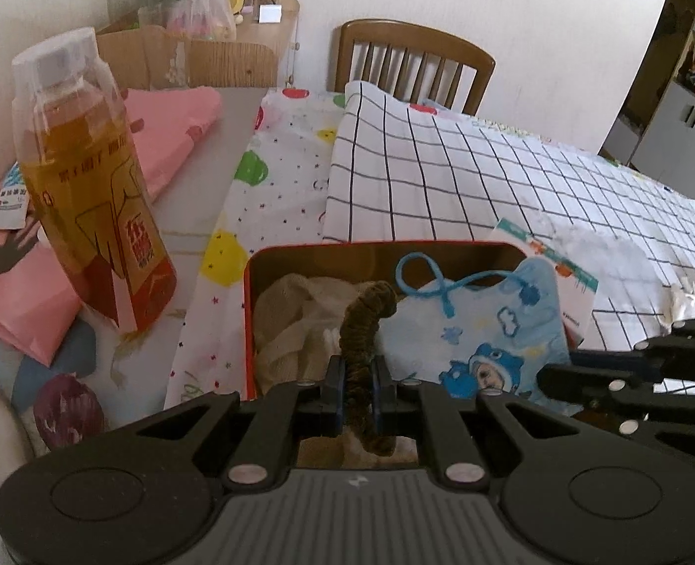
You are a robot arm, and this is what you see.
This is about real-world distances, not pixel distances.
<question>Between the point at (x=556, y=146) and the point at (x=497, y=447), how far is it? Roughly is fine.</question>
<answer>The distance is about 0.60 metres.</answer>
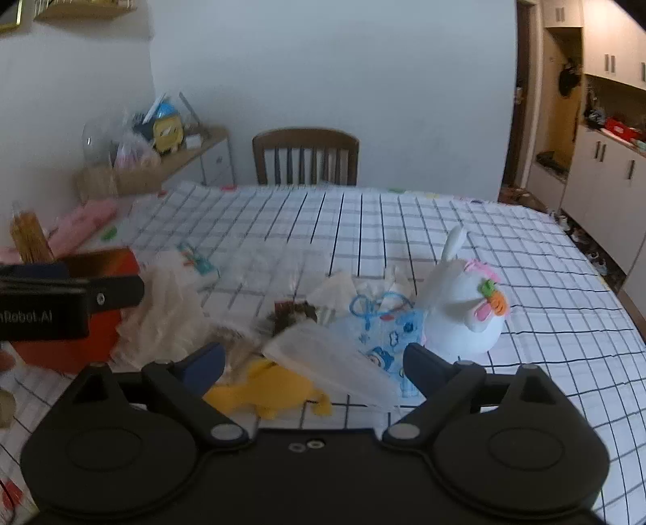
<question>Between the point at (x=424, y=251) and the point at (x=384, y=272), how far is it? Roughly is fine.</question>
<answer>The distance is about 0.09 metres.</answer>
